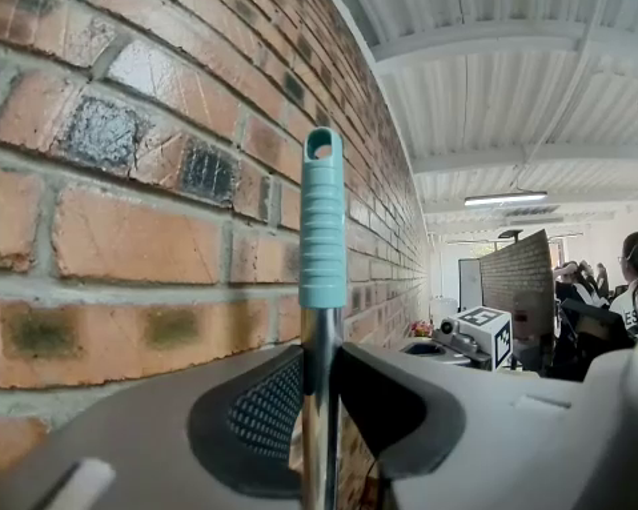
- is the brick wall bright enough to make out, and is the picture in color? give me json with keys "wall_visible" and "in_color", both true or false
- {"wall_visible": true, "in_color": true}
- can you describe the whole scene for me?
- a gripper has its dark fingers around a shiny metal shaft topped with a teal ribbed handle, right beside a brick wall. behind it is a room with a white corrugated ceiling and a long light. off to the right there's a white cube with black and white markers, some cluttered equipment and part of a person.
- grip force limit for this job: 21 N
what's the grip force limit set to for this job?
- the grip force limit is set to 21 N.
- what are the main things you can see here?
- there's a teal handle on a metal shaft, gripper fingers, a brick wall, a white cube with black and white markers, a ceiling light and part of a person at the right edge.
- Pixel (410, 116) — depth, in cm? Tell me briefly.
- Somewhere near 152.1 cm.
